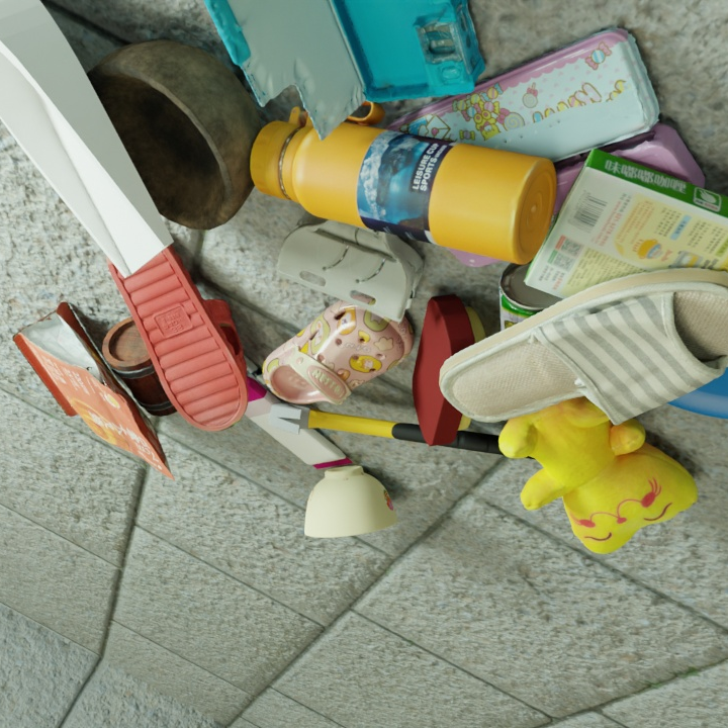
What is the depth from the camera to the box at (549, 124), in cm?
69.5
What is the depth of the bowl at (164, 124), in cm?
77.7
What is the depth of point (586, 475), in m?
0.857
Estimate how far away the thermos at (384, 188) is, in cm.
70.4
